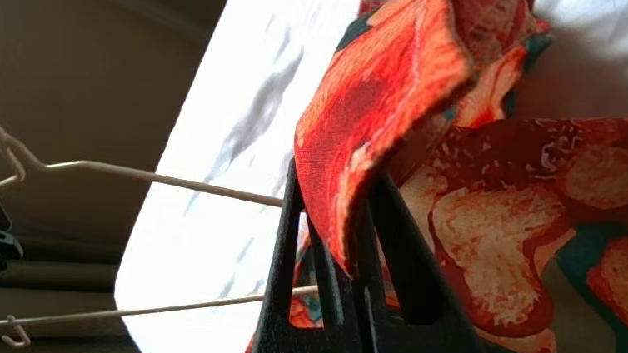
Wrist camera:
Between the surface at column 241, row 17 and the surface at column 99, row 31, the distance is 0.71m.
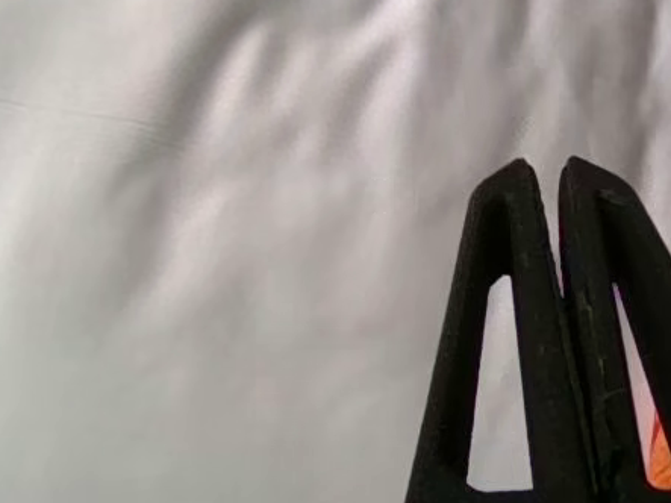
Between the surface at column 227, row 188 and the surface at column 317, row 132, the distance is 0.04m.
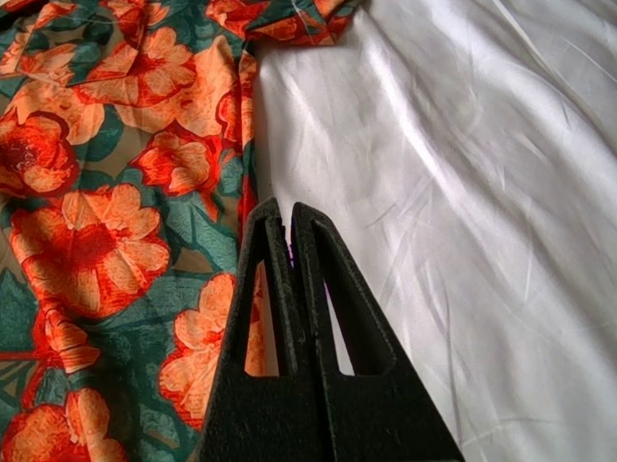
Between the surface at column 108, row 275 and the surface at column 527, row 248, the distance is 0.26m.
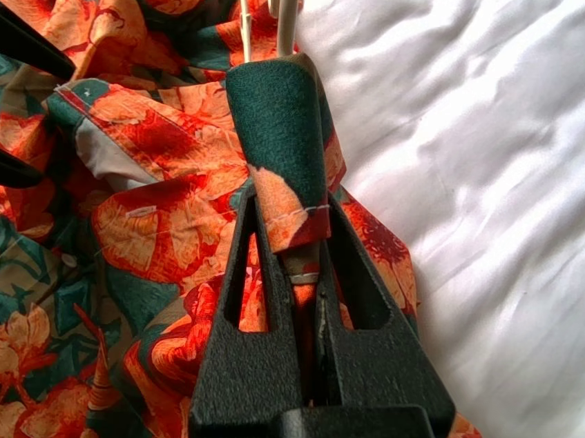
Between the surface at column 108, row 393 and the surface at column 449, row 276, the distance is 0.23m.
